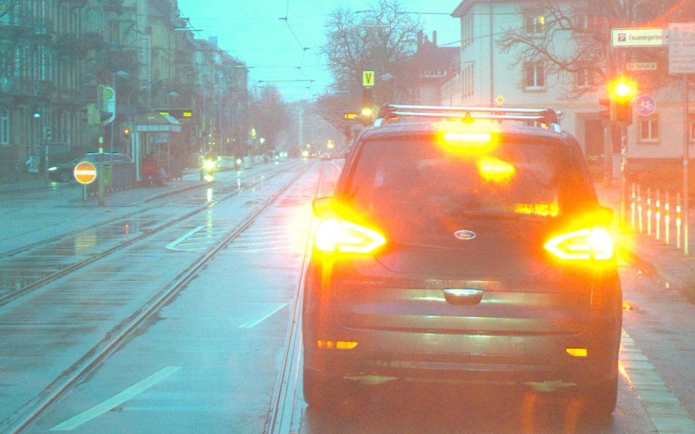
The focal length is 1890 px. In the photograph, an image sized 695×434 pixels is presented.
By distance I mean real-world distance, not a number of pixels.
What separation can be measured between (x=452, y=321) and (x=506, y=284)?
358 mm

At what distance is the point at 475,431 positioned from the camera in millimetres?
10365

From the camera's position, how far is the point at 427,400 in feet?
33.9

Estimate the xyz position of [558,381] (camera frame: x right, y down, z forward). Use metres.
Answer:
(1.15, 0.89, 10.25)

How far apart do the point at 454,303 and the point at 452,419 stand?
766mm

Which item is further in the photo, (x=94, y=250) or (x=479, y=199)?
(x=94, y=250)

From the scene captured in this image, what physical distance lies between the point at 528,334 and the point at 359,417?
103 centimetres

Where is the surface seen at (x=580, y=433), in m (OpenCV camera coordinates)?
(1.27, 1.17, 10.29)

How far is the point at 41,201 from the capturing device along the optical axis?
52263mm

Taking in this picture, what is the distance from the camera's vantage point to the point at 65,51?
172 ft

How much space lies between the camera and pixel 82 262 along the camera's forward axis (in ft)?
172

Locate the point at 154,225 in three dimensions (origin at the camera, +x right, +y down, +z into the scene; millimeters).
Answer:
(-5338, 240, 52660)

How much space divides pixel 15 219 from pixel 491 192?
140 ft

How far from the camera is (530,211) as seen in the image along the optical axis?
33.8 ft

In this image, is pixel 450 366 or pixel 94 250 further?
pixel 94 250

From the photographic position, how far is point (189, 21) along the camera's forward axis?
52560mm

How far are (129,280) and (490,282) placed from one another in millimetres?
43084

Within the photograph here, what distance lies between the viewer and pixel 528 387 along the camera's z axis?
10.3 m

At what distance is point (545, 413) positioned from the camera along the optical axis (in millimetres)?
10505

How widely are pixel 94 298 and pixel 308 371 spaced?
42.7 meters

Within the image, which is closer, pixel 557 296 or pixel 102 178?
pixel 557 296
